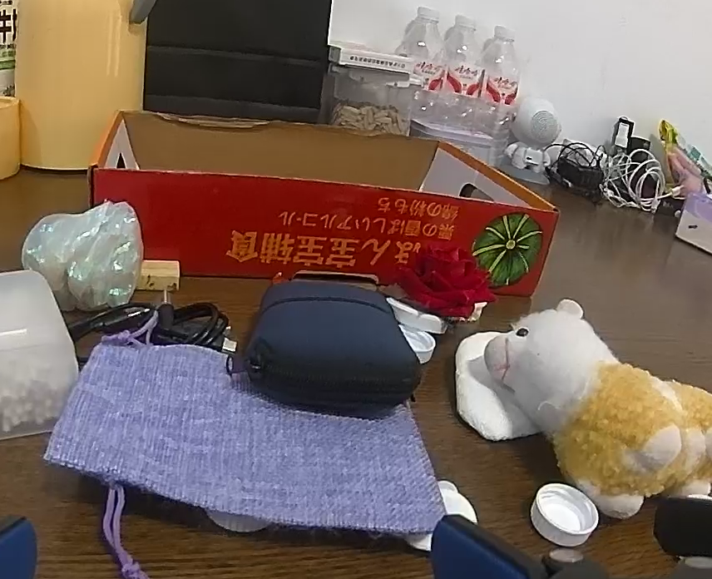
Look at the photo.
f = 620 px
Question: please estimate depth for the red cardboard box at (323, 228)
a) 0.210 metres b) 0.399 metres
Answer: b

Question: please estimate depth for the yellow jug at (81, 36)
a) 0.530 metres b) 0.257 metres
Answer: a

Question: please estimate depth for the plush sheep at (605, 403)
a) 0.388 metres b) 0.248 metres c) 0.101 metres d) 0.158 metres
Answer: b

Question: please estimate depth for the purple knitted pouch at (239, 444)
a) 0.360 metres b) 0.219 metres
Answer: b

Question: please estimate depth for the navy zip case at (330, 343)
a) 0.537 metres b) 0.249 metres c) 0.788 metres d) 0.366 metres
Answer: b

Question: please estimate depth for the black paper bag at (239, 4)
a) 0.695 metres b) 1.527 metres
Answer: a

